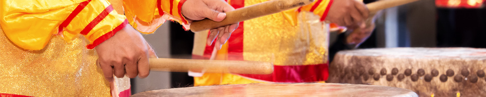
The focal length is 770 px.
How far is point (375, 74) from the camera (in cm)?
171.7
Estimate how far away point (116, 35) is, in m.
1.367
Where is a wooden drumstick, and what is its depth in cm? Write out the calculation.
Position in the image: (211, 66)
Endpoints: (149, 64), (273, 68)
Apparent span = √((273 − 149)² + (68 − 64)²) = 124 px
Physical span ≈ 22.0 cm
Distance from the camera = focal length × physical span ÷ apparent span = 770 × 22.0 ÷ 124 = 136.6 cm
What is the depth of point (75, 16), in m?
1.361
